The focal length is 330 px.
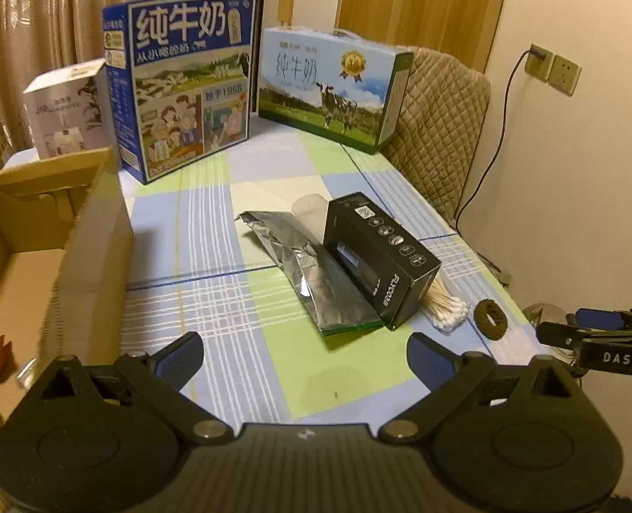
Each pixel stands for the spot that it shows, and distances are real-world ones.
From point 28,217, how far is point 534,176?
1.068 m

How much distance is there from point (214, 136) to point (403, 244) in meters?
0.378

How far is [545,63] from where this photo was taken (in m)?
0.577

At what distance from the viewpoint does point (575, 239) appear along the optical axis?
0.643 meters

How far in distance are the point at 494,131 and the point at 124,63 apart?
0.940 metres

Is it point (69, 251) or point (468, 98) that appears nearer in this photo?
point (69, 251)

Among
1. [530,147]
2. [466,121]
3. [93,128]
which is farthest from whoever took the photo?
[466,121]

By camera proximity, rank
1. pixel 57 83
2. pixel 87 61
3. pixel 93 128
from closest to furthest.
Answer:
pixel 57 83
pixel 93 128
pixel 87 61

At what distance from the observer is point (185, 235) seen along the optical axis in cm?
38.2

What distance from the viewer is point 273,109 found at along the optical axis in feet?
2.073

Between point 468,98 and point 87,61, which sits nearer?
point 468,98

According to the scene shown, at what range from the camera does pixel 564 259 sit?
0.684 m

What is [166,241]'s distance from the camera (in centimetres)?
37.1

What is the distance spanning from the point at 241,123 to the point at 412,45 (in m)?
0.492

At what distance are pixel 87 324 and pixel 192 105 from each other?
368 millimetres

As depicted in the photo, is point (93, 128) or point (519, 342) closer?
point (519, 342)

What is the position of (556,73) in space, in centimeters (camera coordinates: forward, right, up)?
(56.1, 61.9, 46.5)

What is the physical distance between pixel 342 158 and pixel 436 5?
523 mm

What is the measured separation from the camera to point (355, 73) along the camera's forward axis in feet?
1.656

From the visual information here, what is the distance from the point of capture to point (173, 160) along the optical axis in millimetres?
464

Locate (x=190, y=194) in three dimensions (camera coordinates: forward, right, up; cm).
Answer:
(44.0, -18.0, 8.9)

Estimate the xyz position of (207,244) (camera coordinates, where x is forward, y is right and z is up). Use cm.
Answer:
(37.9, -13.0, 1.5)

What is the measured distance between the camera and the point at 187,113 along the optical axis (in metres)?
0.434
